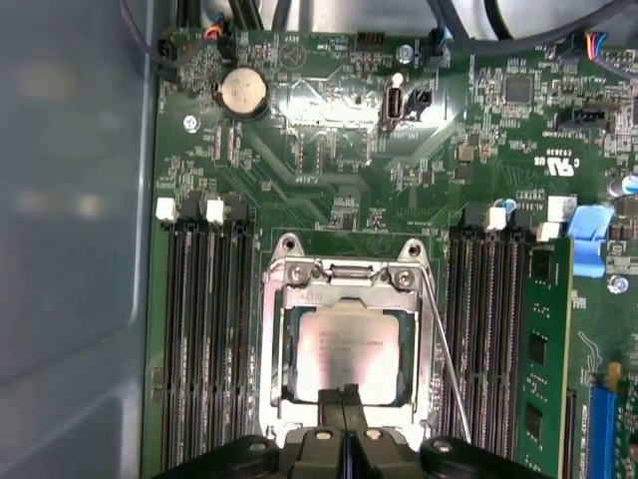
Q: How far off is the surface at (385, 86) from the surface at (77, 206)? Reply in plain English.
A: approx 13.3 cm
Q: Is the surface at (189, 439) more distant from the camera than 27 cm? Reply YES or NO.
A: NO
Q: Which one is more in the foreground, the surface at (77, 206) or the surface at (182, 74)? Reply in plain English.
A: The closer one is the surface at (77, 206).
Q: distance camera the surface at (533, 76)
Reply in plain English.
A: About 17.7 cm from the camera.
Q: Looking at this photo, what's the depth of the surface at (385, 86)? Reply in plain English.
A: About 17.7 cm from the camera.
Q: So how far away from us is the surface at (527, 216) in this picture? Reply in plain English.
A: Roughly 15.8 cm from the viewpoint.
Q: how far apart the surface at (527, 216) and the surface at (533, 76)
Reply in plain English.
A: Roughly 6.8 cm in a straight line.
Q: I'm wondering how far the surface at (189, 439) is from the surface at (609, 364). Reply in plain English.
A: My estimate is 18.8 cm.
